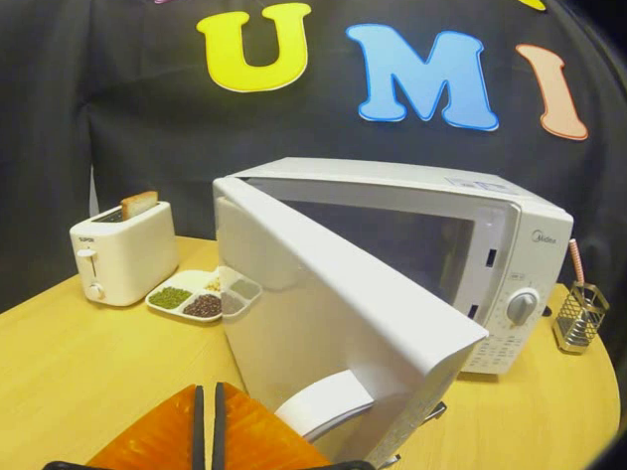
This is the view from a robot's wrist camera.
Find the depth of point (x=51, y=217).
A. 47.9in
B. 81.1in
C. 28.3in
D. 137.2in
C. 28.3in
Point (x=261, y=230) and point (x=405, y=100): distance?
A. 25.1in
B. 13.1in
A. 25.1in
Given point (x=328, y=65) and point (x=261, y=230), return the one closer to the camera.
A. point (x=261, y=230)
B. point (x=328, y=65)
A. point (x=261, y=230)
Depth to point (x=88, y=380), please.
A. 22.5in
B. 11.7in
B. 11.7in
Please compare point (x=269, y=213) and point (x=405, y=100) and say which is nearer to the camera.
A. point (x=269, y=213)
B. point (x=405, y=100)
A. point (x=269, y=213)
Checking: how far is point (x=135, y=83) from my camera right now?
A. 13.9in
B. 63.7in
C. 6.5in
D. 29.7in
D. 29.7in
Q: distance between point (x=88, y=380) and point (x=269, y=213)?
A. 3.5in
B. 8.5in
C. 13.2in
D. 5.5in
C. 13.2in
